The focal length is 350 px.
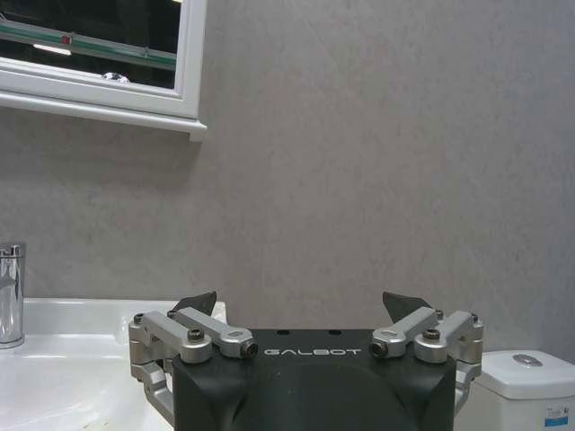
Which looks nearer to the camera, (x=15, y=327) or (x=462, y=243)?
(x=15, y=327)

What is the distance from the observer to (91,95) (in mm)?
631

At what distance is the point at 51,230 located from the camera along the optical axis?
2.374 feet

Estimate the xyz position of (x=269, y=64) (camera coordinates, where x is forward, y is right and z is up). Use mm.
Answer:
(845, -27, 376)

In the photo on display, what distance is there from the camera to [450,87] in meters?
0.998

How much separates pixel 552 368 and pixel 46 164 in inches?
53.22

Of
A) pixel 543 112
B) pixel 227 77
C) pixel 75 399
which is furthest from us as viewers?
pixel 543 112

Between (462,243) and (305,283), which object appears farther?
(462,243)

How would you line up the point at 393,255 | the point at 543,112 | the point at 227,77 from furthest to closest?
the point at 543,112, the point at 393,255, the point at 227,77

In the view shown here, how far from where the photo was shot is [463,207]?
3.344ft

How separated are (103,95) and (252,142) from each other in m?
0.327

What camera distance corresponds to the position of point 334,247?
0.907m

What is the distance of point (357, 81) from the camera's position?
35.96 inches

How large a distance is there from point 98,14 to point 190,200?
1.310 ft

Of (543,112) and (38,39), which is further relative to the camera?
(543,112)

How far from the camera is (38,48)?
0.635 meters

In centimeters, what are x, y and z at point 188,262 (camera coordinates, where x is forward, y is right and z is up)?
(80.5, -21.4, -10.1)

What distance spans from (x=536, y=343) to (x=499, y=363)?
25.9 centimetres

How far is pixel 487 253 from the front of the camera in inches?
41.24

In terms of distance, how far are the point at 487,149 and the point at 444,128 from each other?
0.544ft

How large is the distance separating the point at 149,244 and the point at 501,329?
1.057 m

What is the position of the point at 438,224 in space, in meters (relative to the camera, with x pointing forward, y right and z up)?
(0.997, 0.452, -0.015)

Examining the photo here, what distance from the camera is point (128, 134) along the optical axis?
0.757 m
